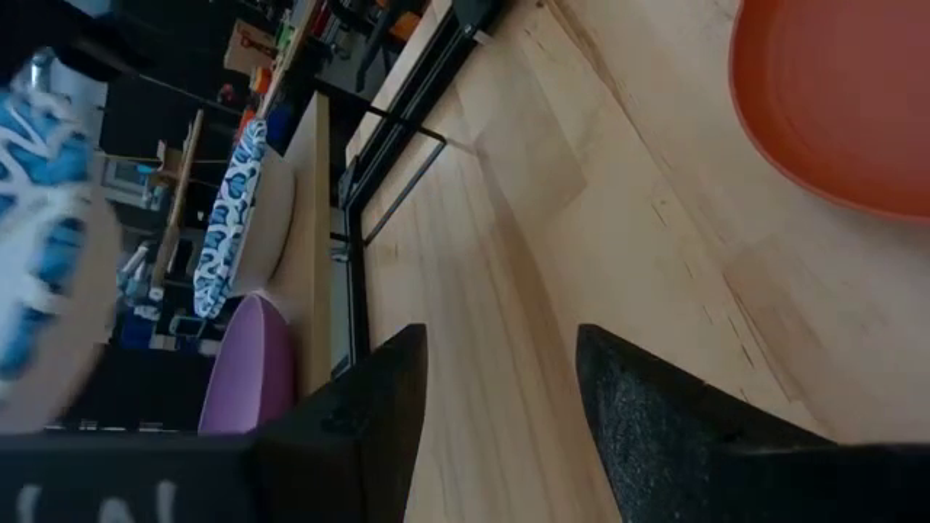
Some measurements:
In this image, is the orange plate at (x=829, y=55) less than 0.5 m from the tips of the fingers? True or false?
True.

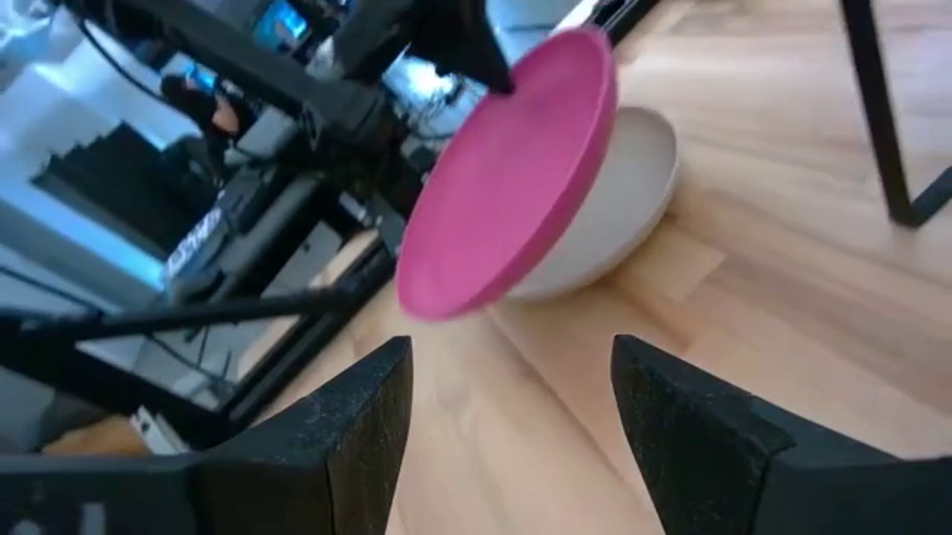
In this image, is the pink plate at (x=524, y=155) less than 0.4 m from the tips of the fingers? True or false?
True.

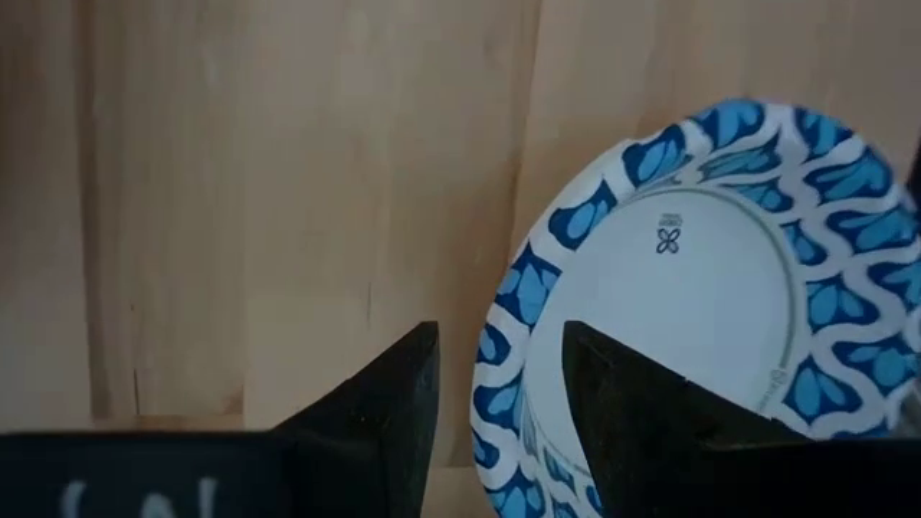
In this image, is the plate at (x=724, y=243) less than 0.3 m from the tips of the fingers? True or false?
True.

